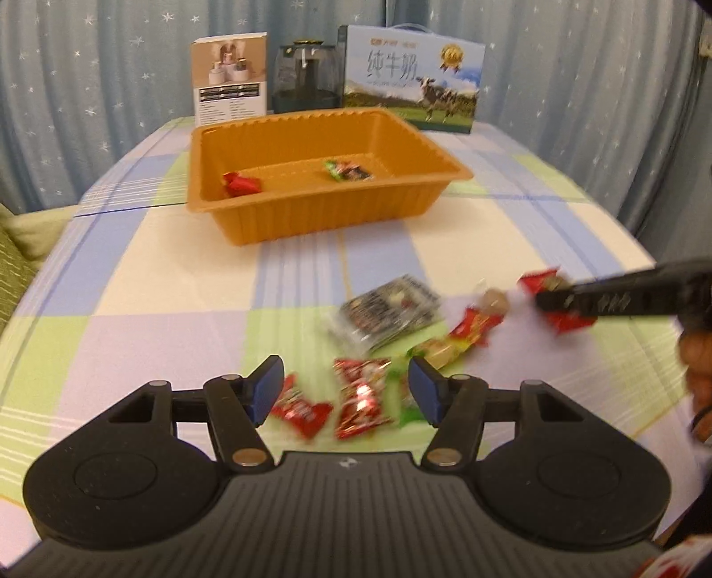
### Say the depth of the grey-black packet.
Approx. 8.9 in

### Could you tell me the width of the grey-black packet?
Approx. 1.6 in

### Estimate depth: the red foil candy at (361, 398).
Approx. 7.3 in

